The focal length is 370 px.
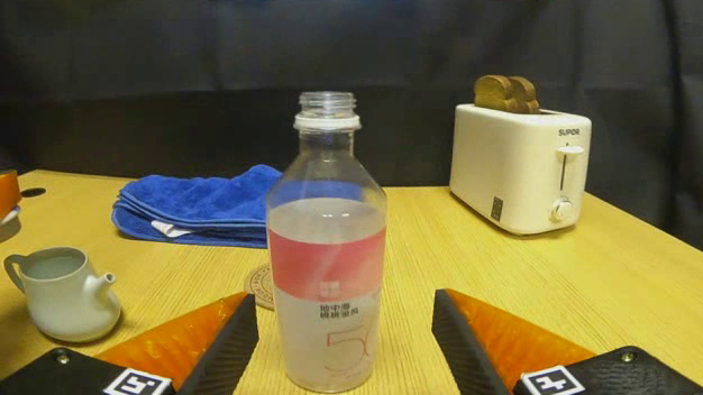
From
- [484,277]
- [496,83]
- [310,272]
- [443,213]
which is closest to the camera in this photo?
[310,272]

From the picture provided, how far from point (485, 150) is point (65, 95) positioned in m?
0.736

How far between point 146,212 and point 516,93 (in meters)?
0.500

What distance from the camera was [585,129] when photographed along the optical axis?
0.361 meters

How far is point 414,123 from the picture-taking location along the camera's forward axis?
575mm

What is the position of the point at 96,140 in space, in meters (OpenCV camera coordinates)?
(-0.476, -0.100, 0.547)

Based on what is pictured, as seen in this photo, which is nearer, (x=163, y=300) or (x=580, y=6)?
(x=163, y=300)

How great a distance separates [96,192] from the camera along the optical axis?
1.695 feet

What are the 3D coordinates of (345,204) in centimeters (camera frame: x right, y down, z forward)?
(-0.3, 0.4, 15.1)

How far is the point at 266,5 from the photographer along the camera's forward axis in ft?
1.586

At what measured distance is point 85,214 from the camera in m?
0.424

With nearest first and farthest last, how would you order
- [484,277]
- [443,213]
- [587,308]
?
[587,308], [484,277], [443,213]

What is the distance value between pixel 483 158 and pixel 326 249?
367 millimetres

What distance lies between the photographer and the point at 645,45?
1.599 ft

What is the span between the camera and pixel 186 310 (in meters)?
0.263

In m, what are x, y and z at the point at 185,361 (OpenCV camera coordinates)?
(-0.051, 0.062, 0.096)

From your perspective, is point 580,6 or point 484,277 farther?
point 580,6

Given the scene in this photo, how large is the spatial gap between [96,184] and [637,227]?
0.899 m

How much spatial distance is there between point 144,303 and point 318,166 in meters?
0.230

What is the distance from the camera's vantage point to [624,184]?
58.1cm

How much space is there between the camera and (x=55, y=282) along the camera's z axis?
0.171m

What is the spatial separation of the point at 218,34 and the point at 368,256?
51.5cm
